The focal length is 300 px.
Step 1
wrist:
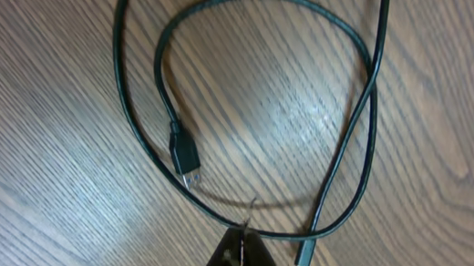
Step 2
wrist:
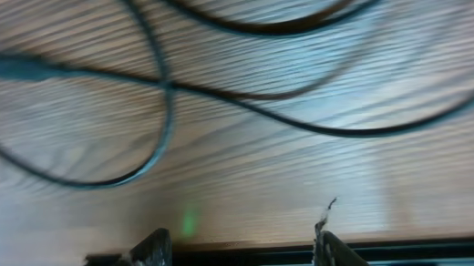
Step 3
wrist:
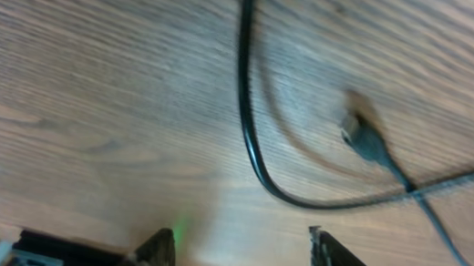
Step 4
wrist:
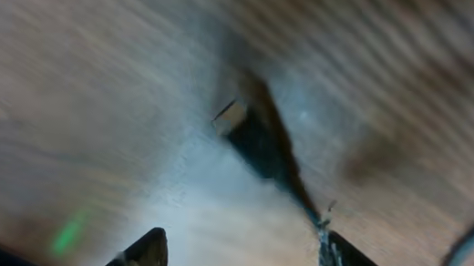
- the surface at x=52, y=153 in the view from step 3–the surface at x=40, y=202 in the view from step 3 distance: 8.8 cm
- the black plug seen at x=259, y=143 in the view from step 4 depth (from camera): 10.1 cm
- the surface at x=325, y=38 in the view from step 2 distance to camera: 12.8 cm
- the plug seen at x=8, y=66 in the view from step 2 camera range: 15.9 cm
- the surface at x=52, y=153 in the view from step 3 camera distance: 19.0 cm
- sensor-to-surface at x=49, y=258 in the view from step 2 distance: 43.3 cm
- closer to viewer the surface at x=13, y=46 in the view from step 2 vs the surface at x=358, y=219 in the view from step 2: the surface at x=13, y=46 in the view from step 2
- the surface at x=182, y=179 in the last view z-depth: 12.6 cm
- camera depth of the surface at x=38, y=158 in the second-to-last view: 19.8 cm
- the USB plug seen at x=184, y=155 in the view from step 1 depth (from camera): 19.6 cm
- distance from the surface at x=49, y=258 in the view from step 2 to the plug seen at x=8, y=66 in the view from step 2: 38.2 cm
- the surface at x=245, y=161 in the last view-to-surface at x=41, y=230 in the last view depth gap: 10.4 cm
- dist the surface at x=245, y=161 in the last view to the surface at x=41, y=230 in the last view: 18.7 cm
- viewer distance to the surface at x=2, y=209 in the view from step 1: 21.4 cm
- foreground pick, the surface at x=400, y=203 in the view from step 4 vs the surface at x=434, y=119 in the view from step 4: the surface at x=434, y=119 in the view from step 4
